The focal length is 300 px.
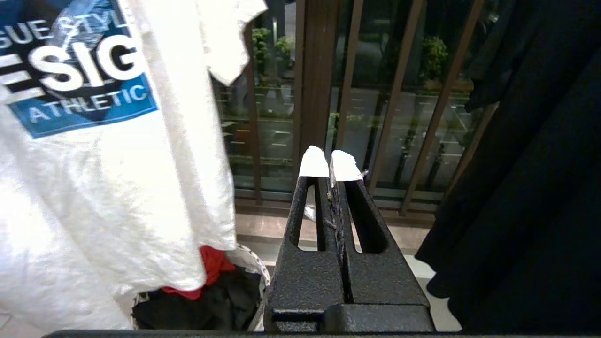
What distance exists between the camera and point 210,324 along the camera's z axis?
75.2 centimetres

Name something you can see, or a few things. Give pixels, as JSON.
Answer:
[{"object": "garment", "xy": [117, 164]}, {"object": "laundry basket", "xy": [253, 261]}]
